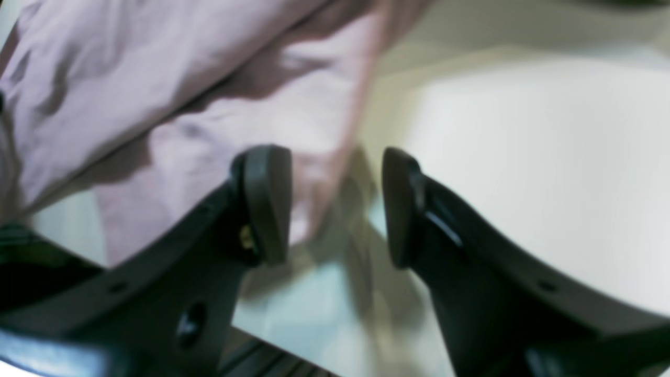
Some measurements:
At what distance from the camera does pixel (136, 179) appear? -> Around 204 mm.
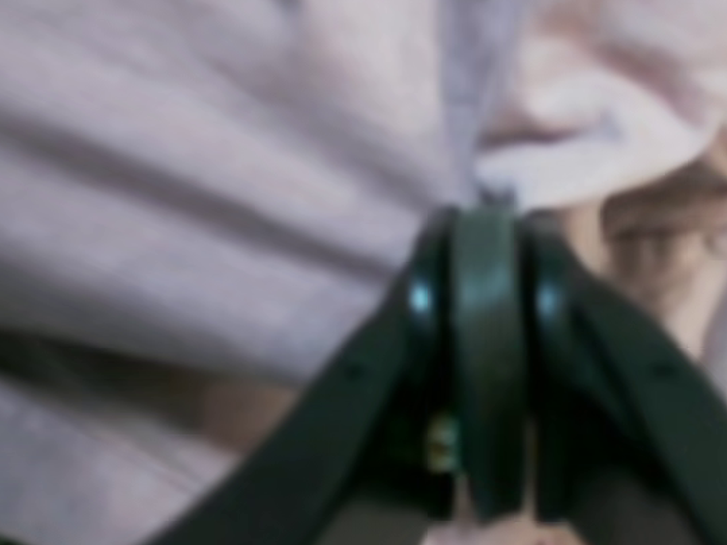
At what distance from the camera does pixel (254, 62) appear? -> Around 146 mm.
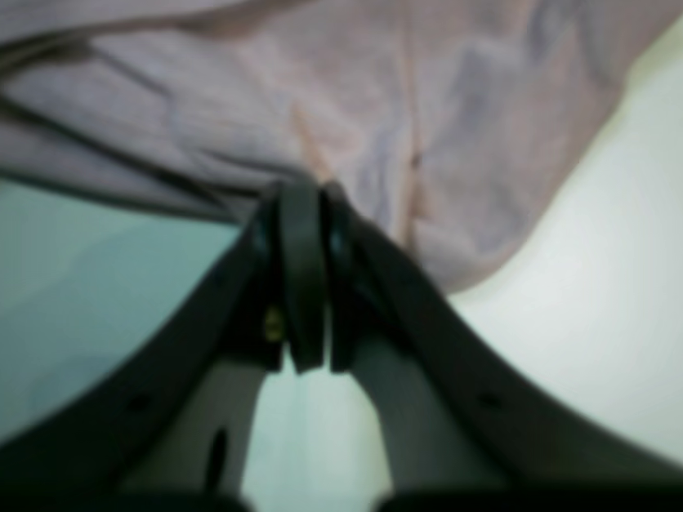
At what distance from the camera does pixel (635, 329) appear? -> Around 142 mm.
